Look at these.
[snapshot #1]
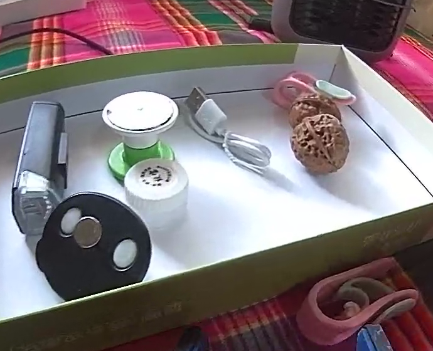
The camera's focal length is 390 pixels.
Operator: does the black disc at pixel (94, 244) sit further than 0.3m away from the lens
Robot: nope
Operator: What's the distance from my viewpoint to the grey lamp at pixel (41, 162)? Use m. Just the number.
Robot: 0.150
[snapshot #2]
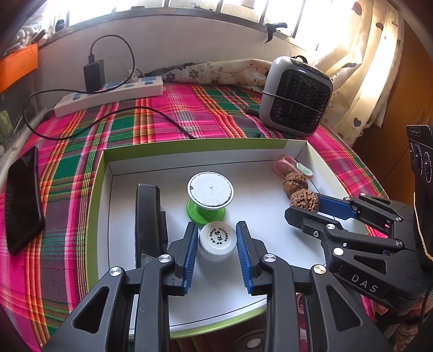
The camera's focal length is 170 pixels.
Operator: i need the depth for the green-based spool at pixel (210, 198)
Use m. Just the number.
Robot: 0.117
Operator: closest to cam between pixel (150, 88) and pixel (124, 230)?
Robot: pixel (124, 230)
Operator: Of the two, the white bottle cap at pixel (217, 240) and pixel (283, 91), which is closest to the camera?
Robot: white bottle cap at pixel (217, 240)
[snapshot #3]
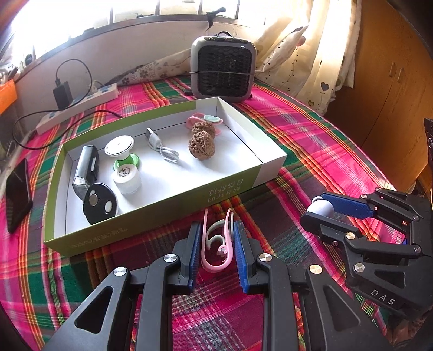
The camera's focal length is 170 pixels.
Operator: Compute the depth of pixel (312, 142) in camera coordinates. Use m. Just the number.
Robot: 0.243
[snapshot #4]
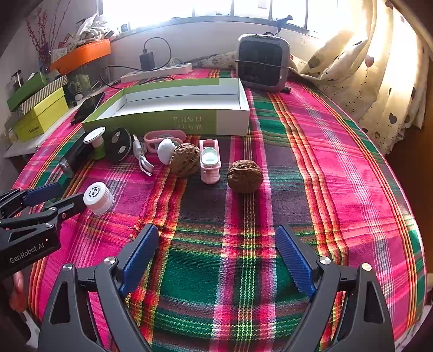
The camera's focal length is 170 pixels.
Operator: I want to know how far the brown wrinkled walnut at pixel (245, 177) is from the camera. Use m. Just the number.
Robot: 0.131
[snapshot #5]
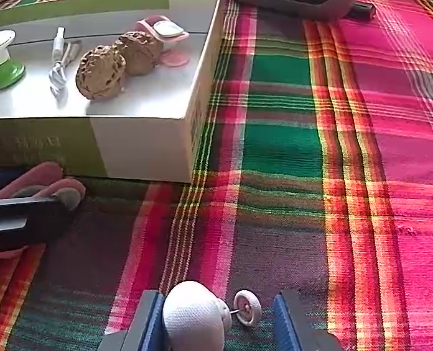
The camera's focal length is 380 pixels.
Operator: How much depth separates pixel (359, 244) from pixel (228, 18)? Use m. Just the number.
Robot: 0.145
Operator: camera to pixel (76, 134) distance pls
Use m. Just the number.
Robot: 0.150
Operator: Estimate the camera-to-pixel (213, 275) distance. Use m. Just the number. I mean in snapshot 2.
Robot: 0.111
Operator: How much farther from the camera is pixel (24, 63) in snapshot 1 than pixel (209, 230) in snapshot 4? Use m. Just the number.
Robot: 0.149
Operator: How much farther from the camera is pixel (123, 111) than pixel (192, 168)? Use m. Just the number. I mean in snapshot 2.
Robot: 0.062
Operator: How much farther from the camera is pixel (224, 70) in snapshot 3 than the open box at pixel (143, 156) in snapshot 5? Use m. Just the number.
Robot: 0.089
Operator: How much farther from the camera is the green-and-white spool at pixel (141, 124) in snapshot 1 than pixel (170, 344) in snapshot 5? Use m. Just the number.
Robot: 0.060
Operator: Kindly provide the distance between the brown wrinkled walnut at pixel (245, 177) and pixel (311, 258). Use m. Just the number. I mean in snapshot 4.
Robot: 0.080
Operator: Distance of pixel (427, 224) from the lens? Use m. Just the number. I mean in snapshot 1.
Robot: 0.158
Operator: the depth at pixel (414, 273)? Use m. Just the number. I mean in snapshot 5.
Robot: 0.133
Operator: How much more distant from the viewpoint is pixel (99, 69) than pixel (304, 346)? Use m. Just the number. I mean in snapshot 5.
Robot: 0.106
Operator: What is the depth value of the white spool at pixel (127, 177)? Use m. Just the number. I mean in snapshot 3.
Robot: 0.141
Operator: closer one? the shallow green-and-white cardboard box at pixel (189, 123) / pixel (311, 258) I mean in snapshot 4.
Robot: pixel (311, 258)
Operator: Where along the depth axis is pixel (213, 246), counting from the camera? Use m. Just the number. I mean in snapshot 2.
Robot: 0.107
